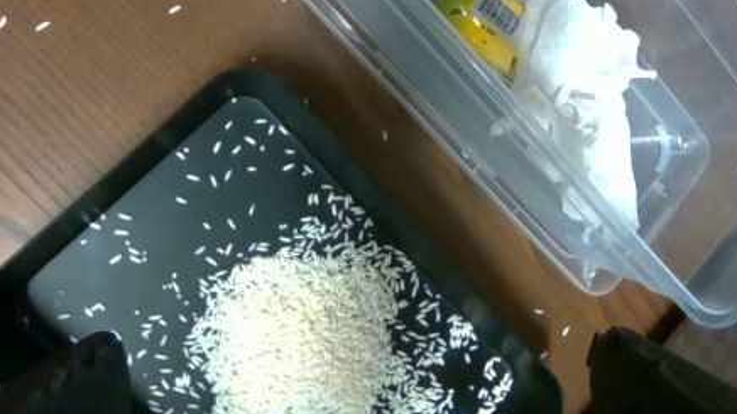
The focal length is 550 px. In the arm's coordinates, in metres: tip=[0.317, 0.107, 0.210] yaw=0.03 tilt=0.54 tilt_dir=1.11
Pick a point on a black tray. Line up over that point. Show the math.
Black tray: at (16, 332)
Going straight down, the gripper lands at: (245, 230)
Error right in the picture: about -0.113 m
Error up in the picture: about -0.049 m
Picture right, in the arm's axes = (cos(yaw), sin(yaw)) = (cos(0.03), sin(0.03)) = (1.000, 0.030)
Picture up, in the arm's axes = (-sin(yaw), cos(yaw)) = (-0.030, 1.000)
Move = error right * picture right + error up * picture up = -0.113 * (1.000, 0.030) + (-0.049) * (-0.030, 1.000) = (-0.112, -0.052) m
New position = tip + move = (0.317, 0.107) + (-0.112, -0.052) = (0.205, 0.055) m
Distance to move = sqrt((-0.112)^2 + (-0.052)^2) = 0.123 m
Lined up already (within 0.02 m)? 0.123 >= 0.02, so no
